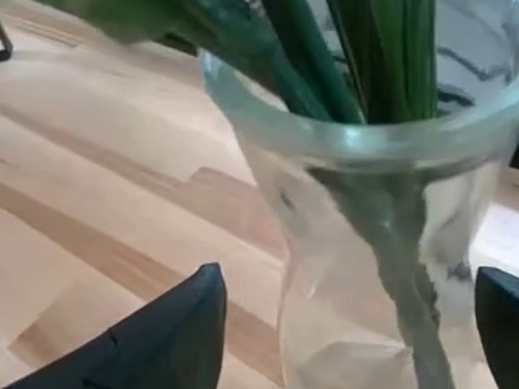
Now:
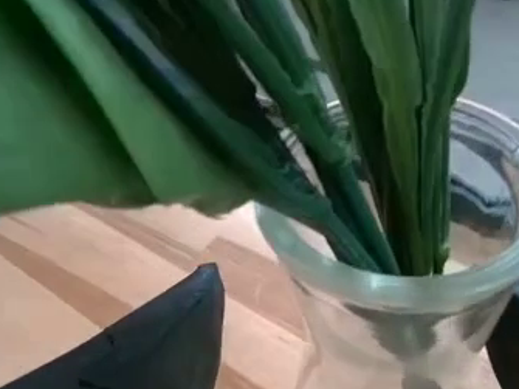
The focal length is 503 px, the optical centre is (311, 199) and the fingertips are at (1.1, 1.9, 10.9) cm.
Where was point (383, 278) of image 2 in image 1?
[350, 133]
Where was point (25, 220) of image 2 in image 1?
out of view
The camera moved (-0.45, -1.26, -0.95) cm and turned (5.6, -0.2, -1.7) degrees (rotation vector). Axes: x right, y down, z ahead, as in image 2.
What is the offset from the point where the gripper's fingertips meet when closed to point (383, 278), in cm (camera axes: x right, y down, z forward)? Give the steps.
Same point in image 1: (350, 133)
Lens distortion: small
Without the rotation = (350, 133) rotated by (-5.6, 0.2, 1.7) degrees = (353, 184)
Shift in y = 184 - 278 = -94 px
Pixels from centre = 184 - 199 = -15 px
Depth = (focal length * move down - pixels from centre * move ahead) / shift = (503 * (-1.26) - (-15) * (-0.95)) / (-94) = (-633.78 - 14.25) / (-94) = -648.03 / (-94) = 6.9 cm
Right of the camera = (x - centre x) * depth / focal length = (383 - 311) * 6.9 / 503 = 1.0 cm
Down from the camera = (y - centre y) * depth / focal length = (278 - 199) * 6.9 / 503 = 1.1 cm
Offset = (right, down, depth) - fingertips = (1.0, 1.1, 6.9) - (1.1, 1.9, 10.9) = (-0.1, -0.8, -4.0) cm
Is that point where the fingertips would close? no
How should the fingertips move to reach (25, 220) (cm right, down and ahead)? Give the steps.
Same point in image 1: out of view, so can't triangulate
Depth ~ 27.6 cm
Right of the camera ~ -15.9 cm
Down from the camera ~ 1.2 cm
Offset = (right, down, depth) - fingertips = (-15.9, 1.2, 27.6) - (1.1, 1.9, 10.9) = (-17.0, -0.7, 16.7) cm
Is that point where the fingertips would close? no
